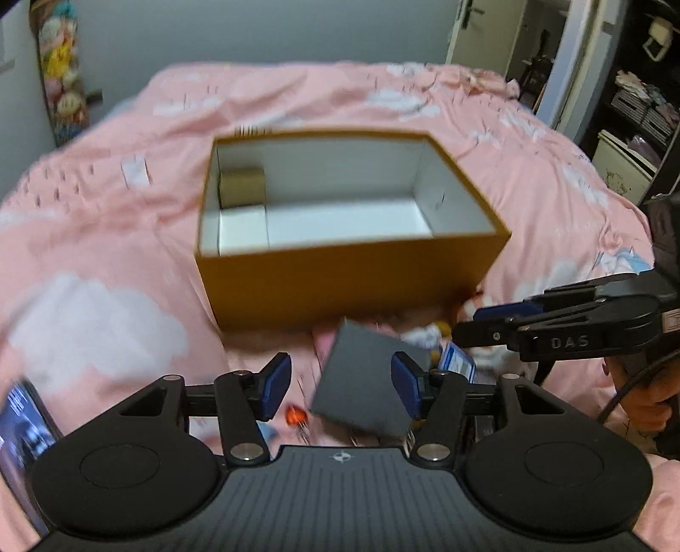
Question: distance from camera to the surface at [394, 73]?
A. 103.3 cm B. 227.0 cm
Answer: A. 103.3 cm

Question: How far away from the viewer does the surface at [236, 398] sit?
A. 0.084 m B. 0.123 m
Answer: A. 0.084 m

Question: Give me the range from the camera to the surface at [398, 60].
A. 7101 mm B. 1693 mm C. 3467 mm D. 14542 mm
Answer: B. 1693 mm

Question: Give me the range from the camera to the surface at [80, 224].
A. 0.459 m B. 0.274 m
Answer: B. 0.274 m

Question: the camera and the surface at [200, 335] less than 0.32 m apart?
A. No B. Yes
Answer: B. Yes

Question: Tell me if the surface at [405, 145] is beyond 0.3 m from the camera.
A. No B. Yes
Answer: B. Yes

